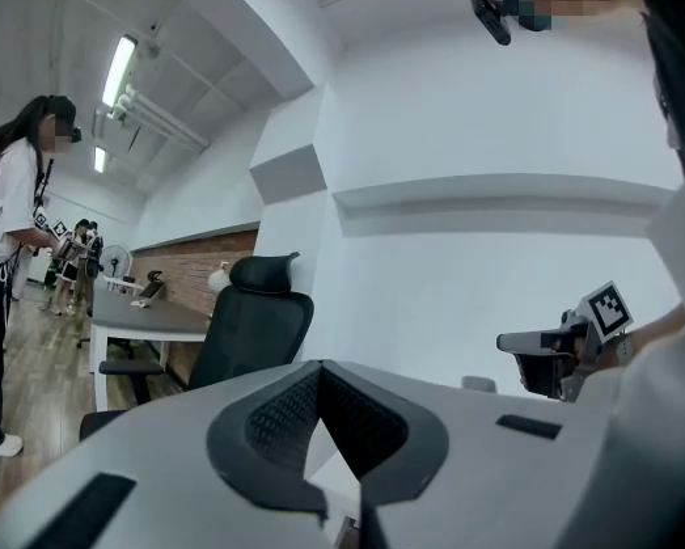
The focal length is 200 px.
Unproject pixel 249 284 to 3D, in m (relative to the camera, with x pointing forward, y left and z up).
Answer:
(0.709, 0.356, -0.044)

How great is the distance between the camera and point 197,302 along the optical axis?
1.456 metres

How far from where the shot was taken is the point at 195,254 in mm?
1601

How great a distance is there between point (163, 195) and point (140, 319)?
3141 mm

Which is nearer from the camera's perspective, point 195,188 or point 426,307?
point 426,307

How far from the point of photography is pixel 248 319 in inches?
25.98

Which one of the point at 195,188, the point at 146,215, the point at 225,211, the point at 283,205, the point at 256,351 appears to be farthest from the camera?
the point at 146,215

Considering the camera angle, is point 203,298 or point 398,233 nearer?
point 398,233

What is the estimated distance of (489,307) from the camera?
0.647 meters

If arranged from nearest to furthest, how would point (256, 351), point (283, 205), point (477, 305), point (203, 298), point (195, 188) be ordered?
point (256, 351)
point (477, 305)
point (283, 205)
point (203, 298)
point (195, 188)

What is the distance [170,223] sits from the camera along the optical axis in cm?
187.1

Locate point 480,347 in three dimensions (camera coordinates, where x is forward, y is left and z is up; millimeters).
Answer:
(634, -496, -265)

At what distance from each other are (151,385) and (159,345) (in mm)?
685

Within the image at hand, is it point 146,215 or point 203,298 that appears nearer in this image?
point 203,298

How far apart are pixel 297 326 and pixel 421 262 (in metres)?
0.538

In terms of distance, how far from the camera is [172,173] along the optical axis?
2575mm

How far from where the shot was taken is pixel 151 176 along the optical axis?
2808 millimetres

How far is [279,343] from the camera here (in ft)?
1.846

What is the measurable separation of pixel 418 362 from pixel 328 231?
2.086ft

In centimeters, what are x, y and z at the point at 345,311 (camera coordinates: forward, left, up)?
(88.8, -1.3, -16.6)

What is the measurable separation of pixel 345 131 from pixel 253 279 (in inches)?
34.80

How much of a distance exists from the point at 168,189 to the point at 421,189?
377.1cm

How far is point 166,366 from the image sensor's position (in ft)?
5.058
